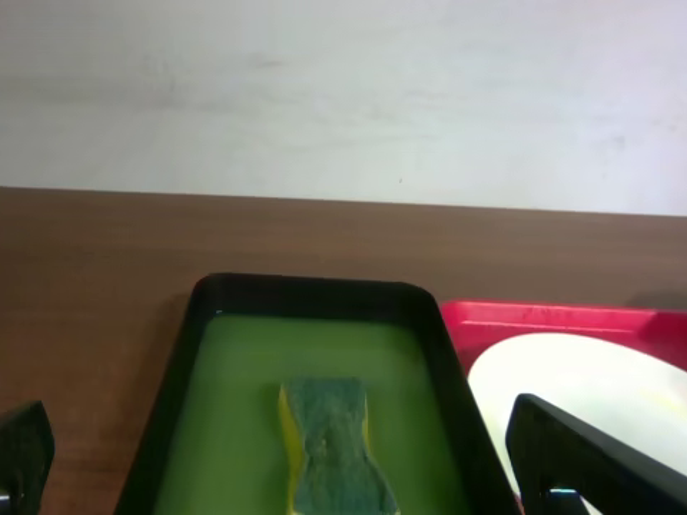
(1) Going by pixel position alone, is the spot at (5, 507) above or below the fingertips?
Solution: below
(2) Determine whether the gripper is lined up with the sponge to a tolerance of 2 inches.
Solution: no
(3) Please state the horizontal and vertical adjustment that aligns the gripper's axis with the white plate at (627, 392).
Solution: right 9.8 inches, then down 6.3 inches
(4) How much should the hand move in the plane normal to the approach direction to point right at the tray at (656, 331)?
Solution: right 12.5 inches, then down 6.2 inches
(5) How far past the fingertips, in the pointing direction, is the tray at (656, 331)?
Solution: approx. 10.1 inches
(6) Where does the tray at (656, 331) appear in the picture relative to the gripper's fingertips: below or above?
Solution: above
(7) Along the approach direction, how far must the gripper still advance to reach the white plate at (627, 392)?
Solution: approx. 7.3 inches
